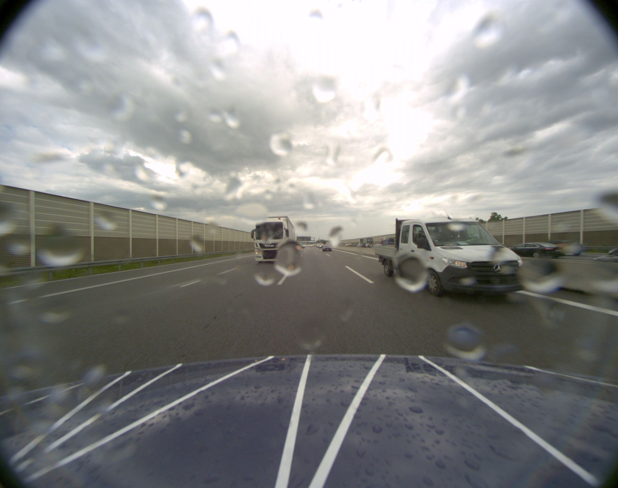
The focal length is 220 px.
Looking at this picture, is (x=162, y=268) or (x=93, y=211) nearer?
(x=162, y=268)

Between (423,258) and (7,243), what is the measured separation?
23781 mm

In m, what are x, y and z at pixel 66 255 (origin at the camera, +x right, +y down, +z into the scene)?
(-18.97, 0.69, 16.90)

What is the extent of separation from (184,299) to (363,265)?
1119 centimetres

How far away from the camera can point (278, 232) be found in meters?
19.3

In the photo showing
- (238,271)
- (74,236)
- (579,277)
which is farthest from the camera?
(74,236)

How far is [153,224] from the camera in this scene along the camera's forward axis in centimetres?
2641

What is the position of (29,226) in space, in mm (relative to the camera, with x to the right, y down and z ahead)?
(-19150, -1369, 14795)

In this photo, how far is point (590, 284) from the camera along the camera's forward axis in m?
5.59

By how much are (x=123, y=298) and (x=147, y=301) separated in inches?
44.9

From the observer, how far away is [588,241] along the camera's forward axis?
96.7 feet

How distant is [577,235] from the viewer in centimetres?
3065

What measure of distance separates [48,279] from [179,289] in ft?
37.0

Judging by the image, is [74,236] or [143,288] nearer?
[143,288]

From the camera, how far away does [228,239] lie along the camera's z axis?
49999 millimetres

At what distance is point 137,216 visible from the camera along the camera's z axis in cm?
2403

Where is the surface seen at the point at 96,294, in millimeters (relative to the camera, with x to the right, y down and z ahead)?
(-7862, 1768, 7982)

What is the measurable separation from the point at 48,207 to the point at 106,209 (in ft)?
14.7

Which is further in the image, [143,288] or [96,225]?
[96,225]

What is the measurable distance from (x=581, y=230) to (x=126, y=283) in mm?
50727

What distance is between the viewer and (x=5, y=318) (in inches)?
214

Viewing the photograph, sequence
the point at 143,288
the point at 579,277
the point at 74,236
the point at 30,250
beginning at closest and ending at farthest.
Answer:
the point at 579,277 → the point at 143,288 → the point at 30,250 → the point at 74,236

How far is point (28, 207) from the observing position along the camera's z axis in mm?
14722
